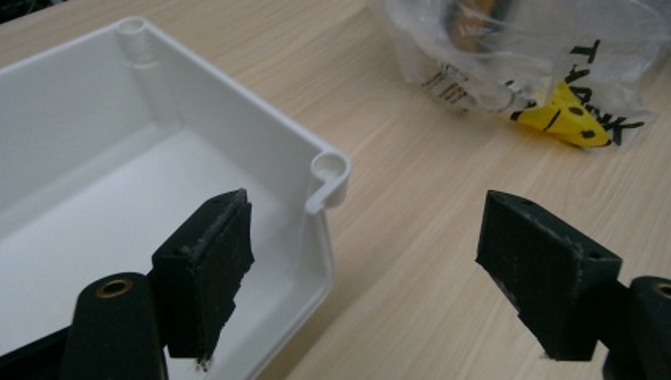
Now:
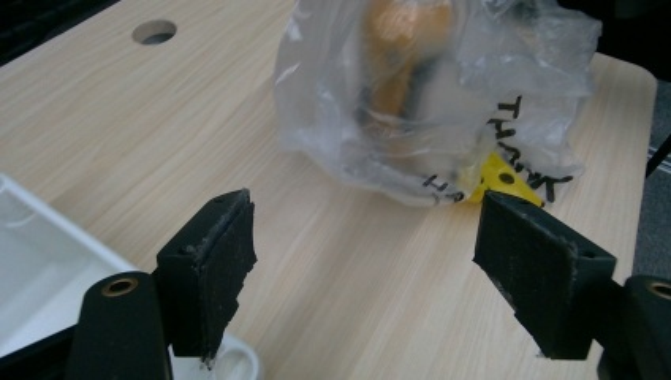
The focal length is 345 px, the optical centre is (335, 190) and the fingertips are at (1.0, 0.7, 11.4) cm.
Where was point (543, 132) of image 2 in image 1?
[619, 71]
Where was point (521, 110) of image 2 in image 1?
[597, 55]
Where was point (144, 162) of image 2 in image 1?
[234, 64]
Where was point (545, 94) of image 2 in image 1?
[624, 40]
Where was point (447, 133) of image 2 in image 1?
[530, 44]
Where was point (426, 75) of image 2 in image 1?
out of view
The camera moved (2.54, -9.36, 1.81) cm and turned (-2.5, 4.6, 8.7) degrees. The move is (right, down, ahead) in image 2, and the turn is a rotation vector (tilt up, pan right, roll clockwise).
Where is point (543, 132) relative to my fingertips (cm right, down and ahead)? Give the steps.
Match in image 1: (619, 71)
Lens distortion: small
With the camera's turn undone = (619, 71) rotated by (2.5, -4.6, -8.7) degrees = (559, 23)
Shift in y = 23 - 132 = -109 px
Pixels from centre = 23 - 190 = -167 px
Depth = (focal length * move down - pixels from centre * move ahead) / shift = (345 * (-9.36) - (-167) * 1.81) / (-109) = (-3229.2 - (-302.27)) / (-109) = -2926.93 / (-109) = 26.9 cm
Right of the camera ~ 16.4 cm
Down from the camera ~ -4.6 cm
Offset = (right, down, depth) - fingertips = (16.4, -4.6, 26.9) - (1.0, 0.7, 11.4) = (15.4, -5.3, 15.5) cm
Would closing now pinch that exact spot? no
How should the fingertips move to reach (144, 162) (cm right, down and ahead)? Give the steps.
Match in image 1: (234, 64)
Lens distortion: small
With the camera's turn undone = (234, 64) rotated by (2.5, -4.6, -8.7) degrees = (181, 62)
Shift in y = 62 - 162 = -100 px
Pixels from centre = 62 - 190 = -128 px
Depth = (focal length * move down - pixels from centre * move ahead) / shift = (345 * (-9.36) - (-128) * 1.81) / (-100) = (-3229.2 - (-231.68)) / (-100) = -2997.52 / (-100) = 30.0 cm
Right of the camera = (x - centre x) * depth / focal length = (144 - 335) * 30.0 / 345 = -16.6 cm
Down from the camera = (y - centre y) * depth / focal length = (162 - 190) * 30.0 / 345 = -2.4 cm
Offset = (right, down, depth) - fingertips = (-16.6, -2.4, 30.0) - (1.0, 0.7, 11.4) = (-17.6, -3.1, 18.6) cm
Would closing now pinch that exact spot? no
